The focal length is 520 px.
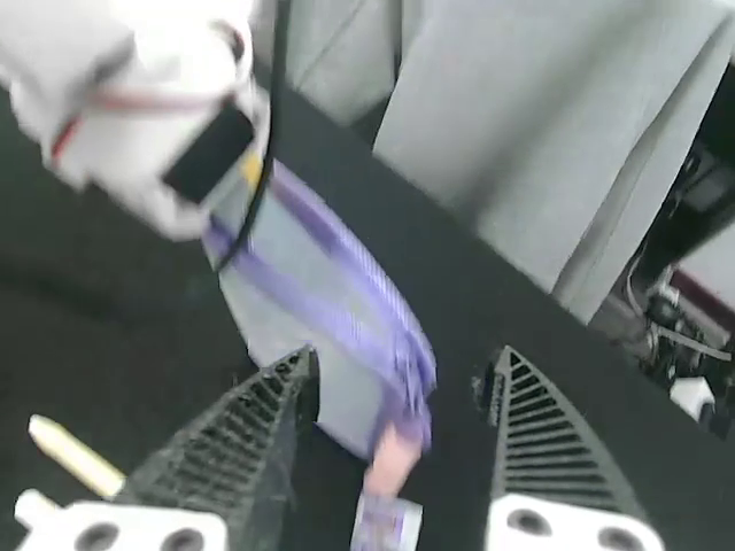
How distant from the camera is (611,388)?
432 mm

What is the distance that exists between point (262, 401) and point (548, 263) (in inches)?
24.80

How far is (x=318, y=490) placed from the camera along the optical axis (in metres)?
0.333

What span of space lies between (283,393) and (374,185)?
1.317 feet

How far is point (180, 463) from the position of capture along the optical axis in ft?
0.291

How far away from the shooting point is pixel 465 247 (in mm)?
481

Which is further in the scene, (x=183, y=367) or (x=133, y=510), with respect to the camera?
(x=183, y=367)

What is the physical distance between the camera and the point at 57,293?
1.187ft

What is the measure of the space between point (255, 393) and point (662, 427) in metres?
0.422

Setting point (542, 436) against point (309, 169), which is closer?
point (542, 436)

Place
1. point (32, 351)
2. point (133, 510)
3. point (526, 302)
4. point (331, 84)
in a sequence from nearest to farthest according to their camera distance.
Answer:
point (133, 510)
point (32, 351)
point (526, 302)
point (331, 84)

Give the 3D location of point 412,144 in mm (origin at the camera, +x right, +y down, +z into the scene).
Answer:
(67, -160, 671)

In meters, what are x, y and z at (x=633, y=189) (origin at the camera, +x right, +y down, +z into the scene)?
(0.326, -0.094, 0.625)

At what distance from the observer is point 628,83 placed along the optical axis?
541mm

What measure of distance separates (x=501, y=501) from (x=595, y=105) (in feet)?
1.903

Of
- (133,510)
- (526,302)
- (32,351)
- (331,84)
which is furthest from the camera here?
(331,84)

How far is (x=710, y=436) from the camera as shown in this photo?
1.390 ft

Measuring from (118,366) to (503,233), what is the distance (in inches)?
19.58

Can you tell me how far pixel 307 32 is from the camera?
0.636m

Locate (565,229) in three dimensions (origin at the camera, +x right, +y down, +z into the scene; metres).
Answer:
(0.254, -0.049, 0.647)

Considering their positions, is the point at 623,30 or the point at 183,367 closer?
the point at 183,367

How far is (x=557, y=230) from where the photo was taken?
2.138ft

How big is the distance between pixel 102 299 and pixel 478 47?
45.9 cm
